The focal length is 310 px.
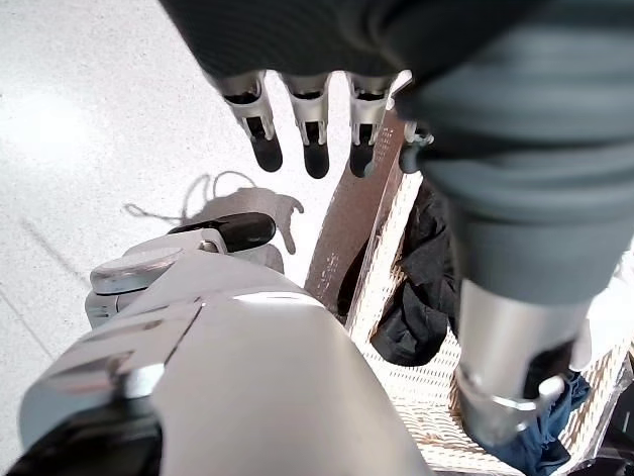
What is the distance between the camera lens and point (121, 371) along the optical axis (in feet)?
0.228

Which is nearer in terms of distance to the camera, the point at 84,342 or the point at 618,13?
the point at 618,13

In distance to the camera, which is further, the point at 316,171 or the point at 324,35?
the point at 316,171

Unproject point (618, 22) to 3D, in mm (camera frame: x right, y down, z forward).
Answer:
(39, -28, 41)

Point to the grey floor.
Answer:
[83, 150]

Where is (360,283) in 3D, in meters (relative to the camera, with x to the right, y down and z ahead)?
(0.042, 0.044, 0.300)

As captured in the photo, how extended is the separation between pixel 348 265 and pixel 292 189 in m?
0.189

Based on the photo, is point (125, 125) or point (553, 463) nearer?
point (553, 463)

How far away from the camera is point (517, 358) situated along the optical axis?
8.4 cm

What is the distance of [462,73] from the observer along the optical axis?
4.9 cm

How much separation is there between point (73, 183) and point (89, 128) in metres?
0.096

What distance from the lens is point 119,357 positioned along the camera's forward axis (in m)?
0.074

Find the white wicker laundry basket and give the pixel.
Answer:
(391, 233)

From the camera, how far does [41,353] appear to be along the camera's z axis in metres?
0.564

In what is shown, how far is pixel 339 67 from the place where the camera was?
0.072m

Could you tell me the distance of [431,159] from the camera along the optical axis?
65 millimetres

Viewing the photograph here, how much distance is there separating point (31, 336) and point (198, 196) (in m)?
0.383

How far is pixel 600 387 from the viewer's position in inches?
15.46

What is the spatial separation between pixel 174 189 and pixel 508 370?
0.598m
